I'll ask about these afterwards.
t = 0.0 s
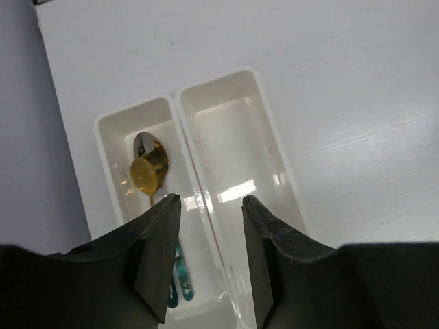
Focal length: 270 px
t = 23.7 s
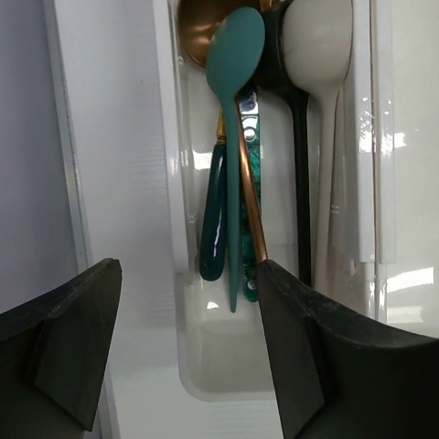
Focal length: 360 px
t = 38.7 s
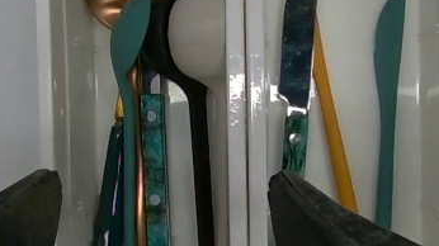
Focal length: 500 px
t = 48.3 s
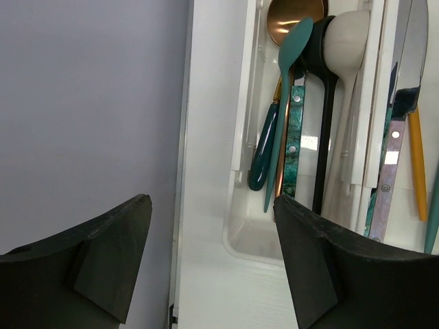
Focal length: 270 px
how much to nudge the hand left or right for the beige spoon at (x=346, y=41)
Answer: 9.8 centimetres to the right
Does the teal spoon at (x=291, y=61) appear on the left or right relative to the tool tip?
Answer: right
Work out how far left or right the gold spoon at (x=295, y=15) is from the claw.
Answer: 7.0 centimetres to the right
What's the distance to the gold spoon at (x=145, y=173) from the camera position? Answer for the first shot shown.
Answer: 33.1 centimetres
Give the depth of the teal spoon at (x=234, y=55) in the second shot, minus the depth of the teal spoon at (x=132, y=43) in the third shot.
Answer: -6.5 centimetres
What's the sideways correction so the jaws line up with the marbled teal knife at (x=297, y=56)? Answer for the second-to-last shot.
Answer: 6.8 centimetres to the right
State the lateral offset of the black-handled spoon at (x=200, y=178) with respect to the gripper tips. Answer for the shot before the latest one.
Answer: 1.6 centimetres to the right
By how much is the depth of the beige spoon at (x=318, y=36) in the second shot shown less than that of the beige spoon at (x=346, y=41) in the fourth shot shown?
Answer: 3.2 centimetres
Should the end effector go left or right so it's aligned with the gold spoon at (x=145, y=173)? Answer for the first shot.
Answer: left
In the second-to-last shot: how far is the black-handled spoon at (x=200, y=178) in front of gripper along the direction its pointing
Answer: 6.1 centimetres
